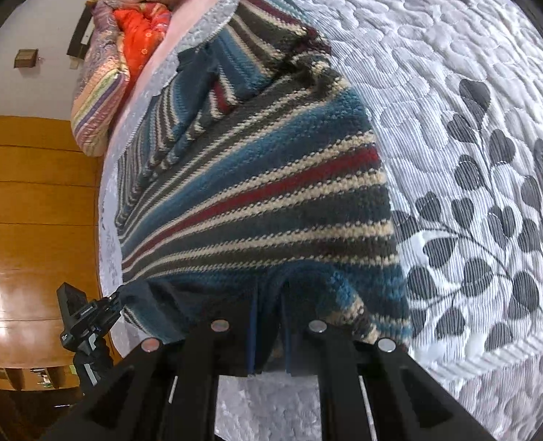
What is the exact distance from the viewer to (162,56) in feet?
1.434

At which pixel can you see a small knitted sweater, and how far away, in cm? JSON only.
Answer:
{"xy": [268, 187], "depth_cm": 16.8}

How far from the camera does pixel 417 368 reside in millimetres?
50

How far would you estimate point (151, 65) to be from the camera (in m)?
0.490

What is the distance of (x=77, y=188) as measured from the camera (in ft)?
4.713

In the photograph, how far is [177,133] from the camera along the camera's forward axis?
0.807ft

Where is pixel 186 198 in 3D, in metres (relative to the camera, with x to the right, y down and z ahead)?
(-0.098, -0.026, 0.246)

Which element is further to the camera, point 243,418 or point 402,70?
point 243,418

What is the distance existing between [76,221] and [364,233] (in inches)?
83.52

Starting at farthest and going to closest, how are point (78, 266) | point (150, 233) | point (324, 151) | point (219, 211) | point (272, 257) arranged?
point (78, 266) → point (150, 233) → point (219, 211) → point (272, 257) → point (324, 151)

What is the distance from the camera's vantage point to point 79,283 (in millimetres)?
1271

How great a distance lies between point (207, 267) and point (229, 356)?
0.500 feet

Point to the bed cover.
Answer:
(469, 117)

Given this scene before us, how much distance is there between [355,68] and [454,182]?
0.347 ft

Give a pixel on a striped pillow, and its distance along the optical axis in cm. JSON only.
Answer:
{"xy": [103, 80], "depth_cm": 44.3}

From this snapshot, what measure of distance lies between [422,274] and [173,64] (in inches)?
20.82

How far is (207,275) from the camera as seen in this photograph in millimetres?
210

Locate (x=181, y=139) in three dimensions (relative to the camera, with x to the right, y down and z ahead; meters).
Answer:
(-0.106, -0.098, 0.241)

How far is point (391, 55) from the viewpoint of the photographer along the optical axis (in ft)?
0.366

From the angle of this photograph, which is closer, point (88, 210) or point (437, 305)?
point (437, 305)
